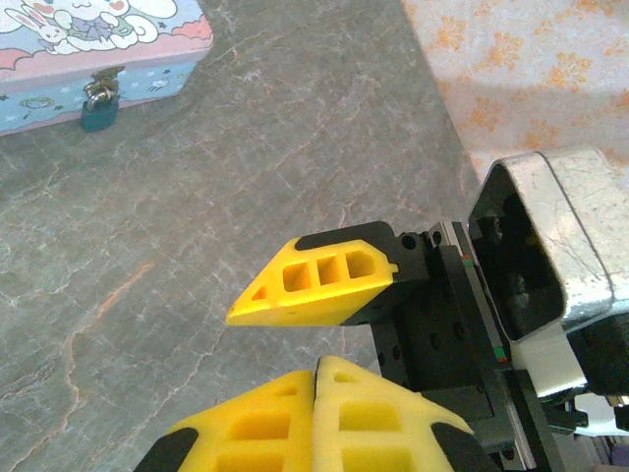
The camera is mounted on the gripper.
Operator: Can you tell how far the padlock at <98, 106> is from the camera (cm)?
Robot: approximately 27.4 centimetres
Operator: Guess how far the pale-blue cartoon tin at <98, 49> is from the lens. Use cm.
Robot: approximately 24.0 centimetres
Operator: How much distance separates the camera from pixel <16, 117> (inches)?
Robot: approximately 9.8 inches
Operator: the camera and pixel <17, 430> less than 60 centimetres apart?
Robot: yes
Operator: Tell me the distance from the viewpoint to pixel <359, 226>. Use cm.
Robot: approximately 15.2 centimetres
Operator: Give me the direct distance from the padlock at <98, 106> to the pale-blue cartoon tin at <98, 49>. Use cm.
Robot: approximately 4.6 centimetres
